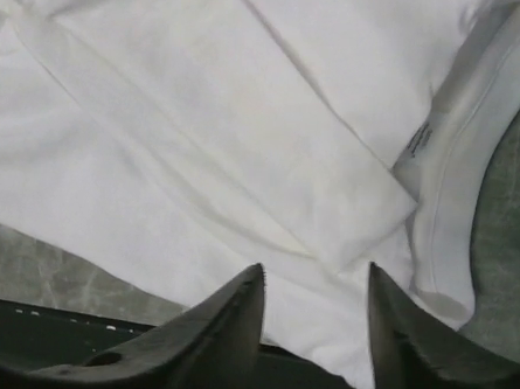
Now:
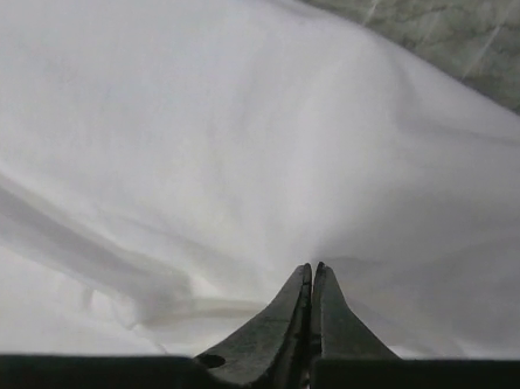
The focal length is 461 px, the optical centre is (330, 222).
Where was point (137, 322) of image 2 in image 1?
[32, 53]
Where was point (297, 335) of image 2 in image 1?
on the gripper
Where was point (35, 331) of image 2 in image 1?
out of view
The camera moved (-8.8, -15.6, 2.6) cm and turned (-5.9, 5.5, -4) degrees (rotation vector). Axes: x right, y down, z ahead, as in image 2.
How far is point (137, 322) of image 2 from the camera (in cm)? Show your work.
Match in image 1: (32, 53)
Lens distortion: small
With the camera's turn undone = (32, 53) rotated by (5.9, -5.5, 4) degrees = (-36, -43)
Disparity in y = -43 - 322 = -365 px
Pixels from centre = -43 - 222 = -265 px
Depth = (focal length · move down - pixels from centre · move ahead) / disparity = (461 · (-15.6) - (-265) · 2.6) / (-365) = (-7191.6 - (-689)) / (-365) = -6502.6 / (-365) = 17.8 cm
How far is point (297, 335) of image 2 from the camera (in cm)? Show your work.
Match in image 1: it moves with the camera, so can't triangulate
Depth ≈ 9.2 cm
